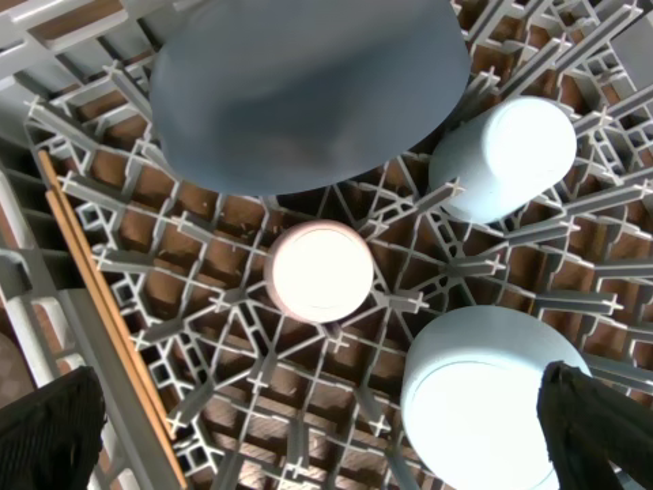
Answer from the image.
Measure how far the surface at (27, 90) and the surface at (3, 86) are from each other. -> roughly 1.7 centimeters
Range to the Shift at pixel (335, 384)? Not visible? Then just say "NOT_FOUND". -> NOT_FOUND
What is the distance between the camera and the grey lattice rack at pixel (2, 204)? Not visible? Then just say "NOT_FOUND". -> Roughly 28.1 centimeters from the viewpoint.
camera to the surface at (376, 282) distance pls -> Somewhere near 34.0 centimeters.
